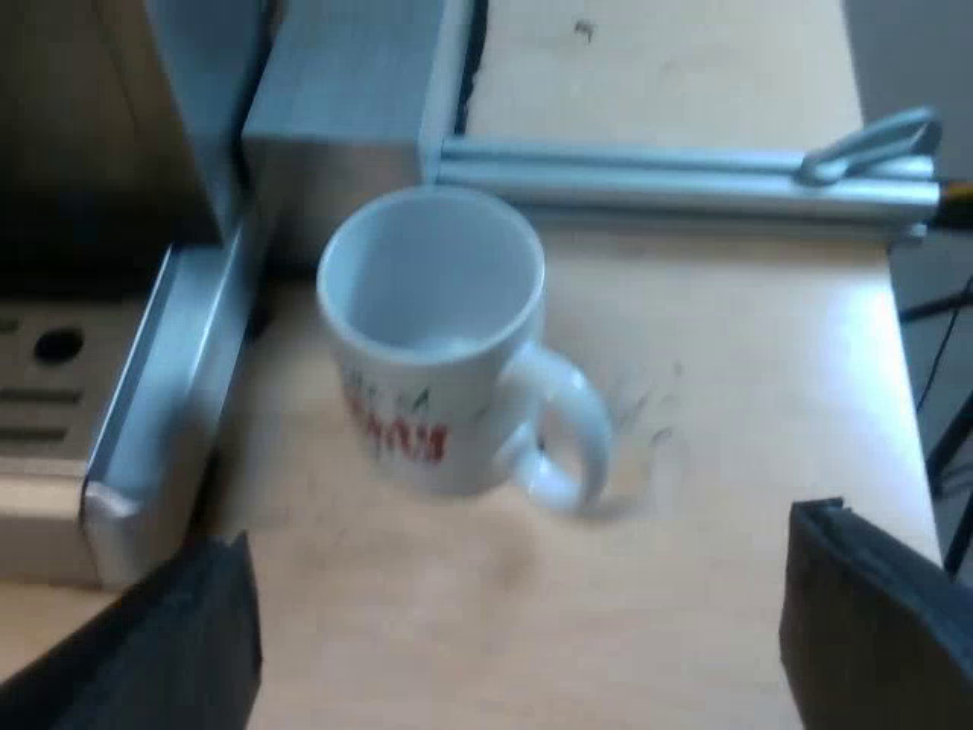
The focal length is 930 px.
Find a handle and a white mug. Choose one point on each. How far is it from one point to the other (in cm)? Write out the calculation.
Handle: pixel (535, 371), depth ~ 32.0 cm
White mug: pixel (431, 277), depth ~ 38.4 cm
Offset across the image ~ 5.7 cm
Depth offset = 38.4 - 32.0 = 6.4 cm
Total distance = sqrt(offset across the image**2 + depth offset**2) = sqrt(5.7**2 + 6.4**2) = 8.6 cm
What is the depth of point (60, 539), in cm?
34.0
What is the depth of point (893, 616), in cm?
8.4
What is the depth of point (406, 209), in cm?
35.8
